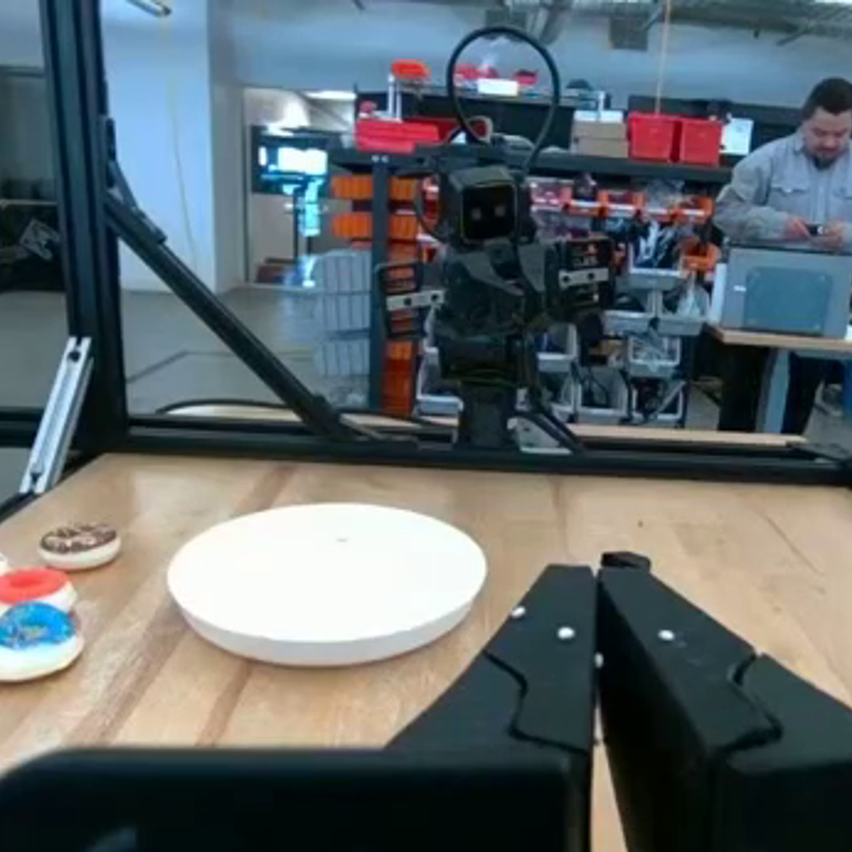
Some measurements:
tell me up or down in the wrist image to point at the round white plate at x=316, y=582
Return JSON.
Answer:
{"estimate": "down"}
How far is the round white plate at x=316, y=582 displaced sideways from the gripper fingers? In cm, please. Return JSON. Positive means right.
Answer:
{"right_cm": -13.4}
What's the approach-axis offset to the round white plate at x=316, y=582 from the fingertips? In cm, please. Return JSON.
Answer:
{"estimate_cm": 33.9}
